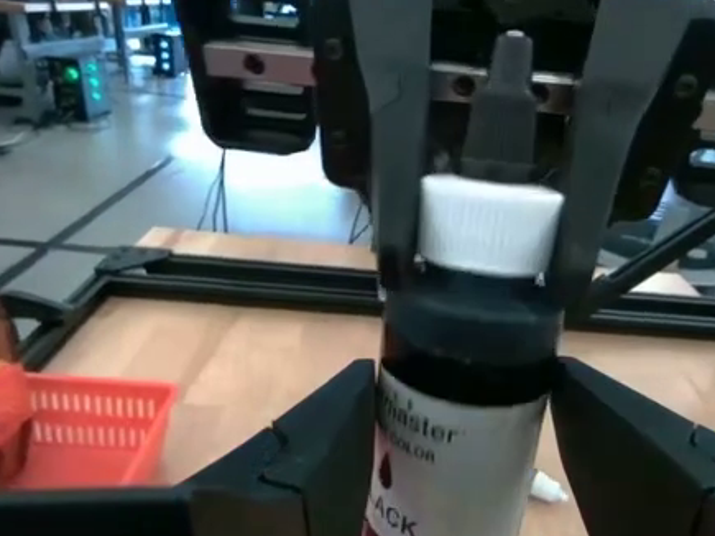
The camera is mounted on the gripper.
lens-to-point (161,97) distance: 520.7 cm
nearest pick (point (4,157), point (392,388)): point (392,388)
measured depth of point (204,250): 67.9 cm
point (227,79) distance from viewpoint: 17.0 cm
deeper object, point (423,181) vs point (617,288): point (617,288)
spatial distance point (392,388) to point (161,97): 565.5 cm
